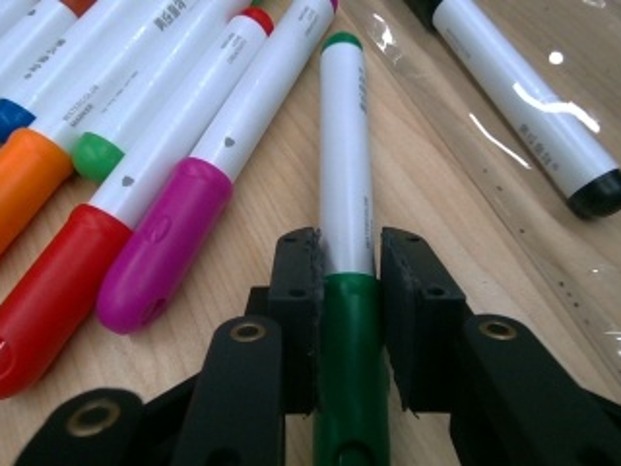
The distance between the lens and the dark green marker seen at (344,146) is 107 mm.
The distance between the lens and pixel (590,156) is 120 mm.
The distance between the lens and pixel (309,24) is 138 mm.
